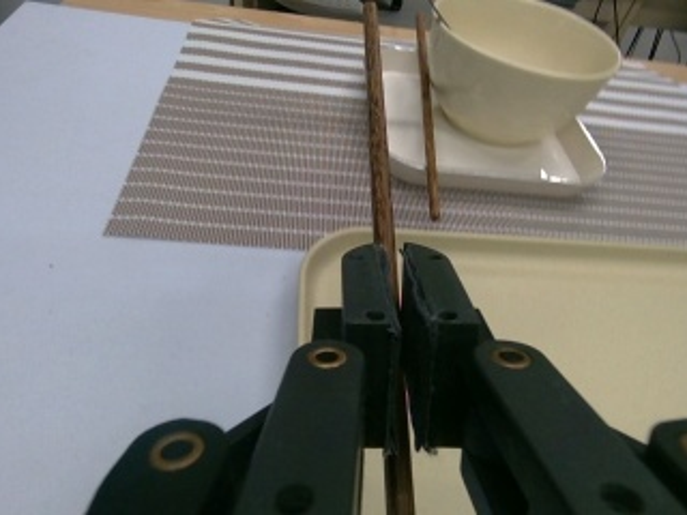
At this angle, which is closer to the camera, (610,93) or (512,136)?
(512,136)

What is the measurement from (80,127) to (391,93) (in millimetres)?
209

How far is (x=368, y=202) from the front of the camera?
26.4cm

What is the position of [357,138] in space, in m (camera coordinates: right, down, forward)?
(0.009, -0.078, 0.304)

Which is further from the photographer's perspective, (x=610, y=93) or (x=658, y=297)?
(x=610, y=93)

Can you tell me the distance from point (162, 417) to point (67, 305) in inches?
2.64

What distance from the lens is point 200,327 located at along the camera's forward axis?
197 mm

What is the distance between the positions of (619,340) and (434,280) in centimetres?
17.8

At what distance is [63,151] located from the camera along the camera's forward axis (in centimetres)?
25.7

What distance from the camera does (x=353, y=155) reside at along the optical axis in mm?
291

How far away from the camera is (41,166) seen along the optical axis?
0.247 meters

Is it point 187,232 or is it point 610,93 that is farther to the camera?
point 610,93

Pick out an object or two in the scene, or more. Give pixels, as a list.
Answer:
- chopstick (378,138)

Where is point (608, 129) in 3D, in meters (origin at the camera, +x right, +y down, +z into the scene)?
(0.207, -0.100, 0.361)

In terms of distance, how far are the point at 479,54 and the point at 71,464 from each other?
267 mm

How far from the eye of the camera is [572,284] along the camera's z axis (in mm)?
241

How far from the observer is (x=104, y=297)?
0.199 m

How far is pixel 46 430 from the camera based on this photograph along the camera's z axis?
161 millimetres
